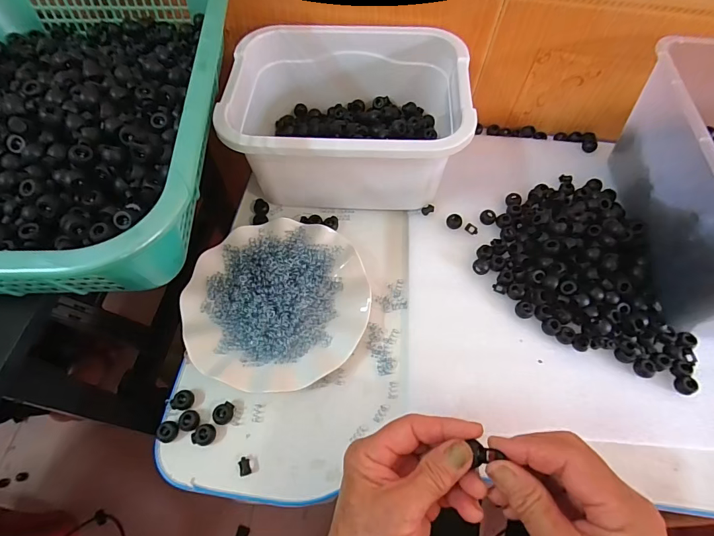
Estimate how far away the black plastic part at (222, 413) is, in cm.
35.4
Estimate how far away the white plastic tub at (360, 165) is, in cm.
44.7
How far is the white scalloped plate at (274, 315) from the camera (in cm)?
39.7
